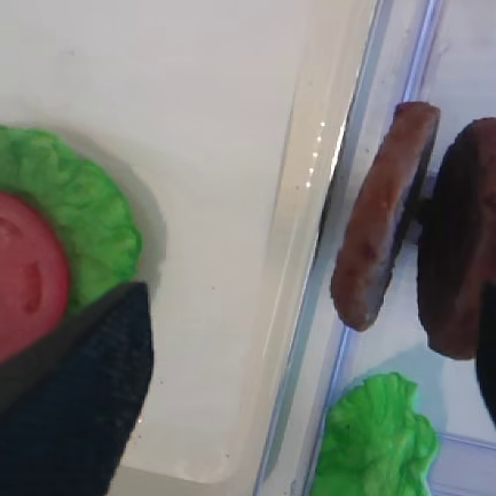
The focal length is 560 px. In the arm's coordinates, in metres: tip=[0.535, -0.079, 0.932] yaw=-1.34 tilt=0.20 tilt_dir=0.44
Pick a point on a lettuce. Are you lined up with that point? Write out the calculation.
Lettuce: pixel (379, 447)
Spot straight below the gripper: (325, 201)
Offset right in the image ≈ 0.027 m
Offset up in the image ≈ -0.107 m
Image right, in the arm's axes = (cos(yaw), sin(yaw)) = (cos(-1.34), sin(-1.34)) = (0.229, -0.973)
Image up, in the arm's axes = (-sin(yaw), cos(yaw)) = (0.973, 0.229)
Move = offset right * image right + offset up * image up = 0.027 * (0.229, -0.973) + (-0.107) * (0.973, 0.229) = (-0.098, -0.051) m
New position = tip + move = (0.535, -0.079) + (-0.098, -0.051) = (0.437, -0.130) m
Length of the move = sqrt((-0.098)^2 + (-0.051)^2) = 0.110 m
Lined up (within 0.02 m)? 0.110 >= 0.02, so no
